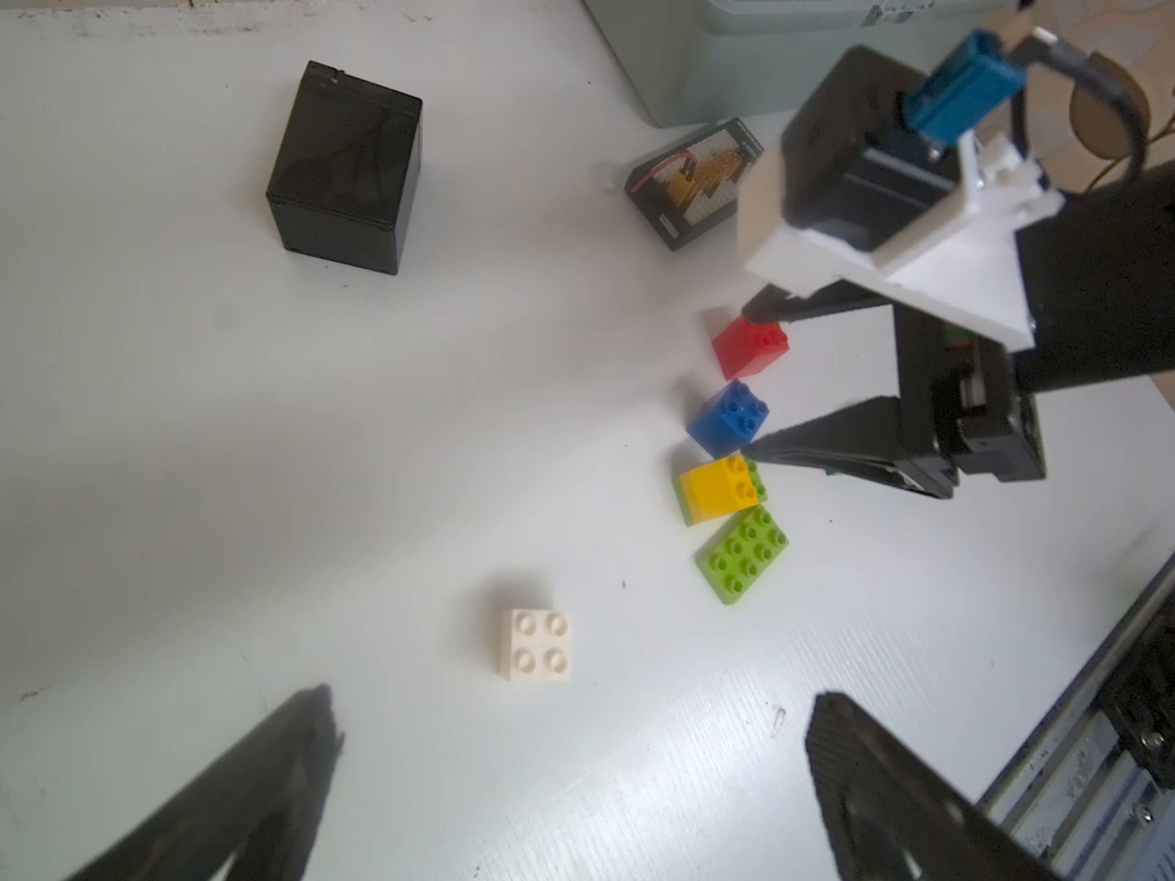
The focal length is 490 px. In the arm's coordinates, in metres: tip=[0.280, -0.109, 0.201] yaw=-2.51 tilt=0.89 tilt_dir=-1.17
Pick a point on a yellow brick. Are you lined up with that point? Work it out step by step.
Yellow brick: pixel (717, 487)
Spot straight below the gripper: (477, 674)
Error right in the picture ≈ 0.138 m
Error up in the picture ≈ 0.100 m
Picture right, in the arm's axes = (cos(yaw), sin(yaw)) = (cos(-2.51), sin(-2.51)) = (-0.807, -0.590)
Picture up, in the arm's axes = (-sin(yaw), cos(yaw)) = (0.590, -0.807)
Move = error right × picture right + error up × picture up = 0.138 × (-0.807, -0.590) + 0.100 × (0.590, -0.807) = (-0.052, -0.162) m
Goal = tip + move = (0.280, -0.109) + (-0.052, -0.162) = (0.228, -0.271) m
Length of the move = √((-0.052)² + (-0.162)²) = 0.170 m
Lined up (within 0.02 m)? 0.170 ≥ 0.02, so no
